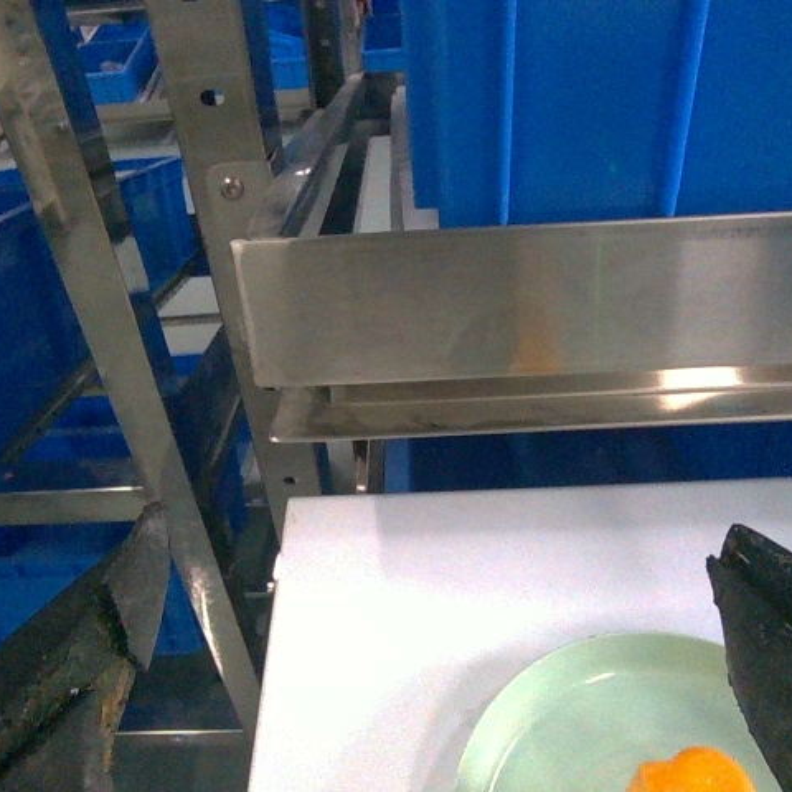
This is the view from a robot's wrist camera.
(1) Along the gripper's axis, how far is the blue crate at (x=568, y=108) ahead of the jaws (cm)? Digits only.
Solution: 19
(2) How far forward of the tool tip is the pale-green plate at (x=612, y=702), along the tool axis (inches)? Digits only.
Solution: 4
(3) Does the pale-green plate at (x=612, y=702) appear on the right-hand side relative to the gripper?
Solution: yes
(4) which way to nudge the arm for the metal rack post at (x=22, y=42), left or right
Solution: left
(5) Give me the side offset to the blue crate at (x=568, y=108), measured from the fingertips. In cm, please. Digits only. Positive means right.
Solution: +7
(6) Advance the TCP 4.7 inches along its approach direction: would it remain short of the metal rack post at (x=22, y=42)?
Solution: yes
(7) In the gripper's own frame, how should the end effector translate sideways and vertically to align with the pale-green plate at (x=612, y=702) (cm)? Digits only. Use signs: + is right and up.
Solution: +10, -19
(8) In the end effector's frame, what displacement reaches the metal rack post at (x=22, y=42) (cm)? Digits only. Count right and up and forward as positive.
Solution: -18, +6, +29
